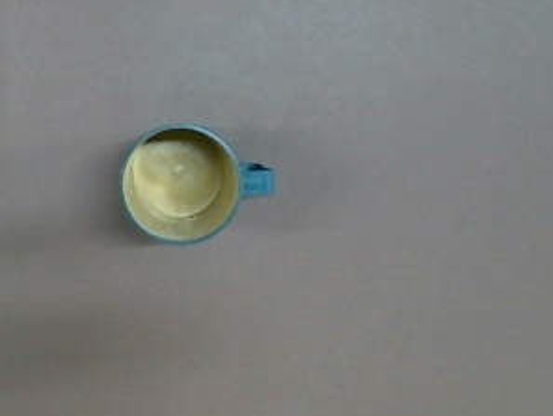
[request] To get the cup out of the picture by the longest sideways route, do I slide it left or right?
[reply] right
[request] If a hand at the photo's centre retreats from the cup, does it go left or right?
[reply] right
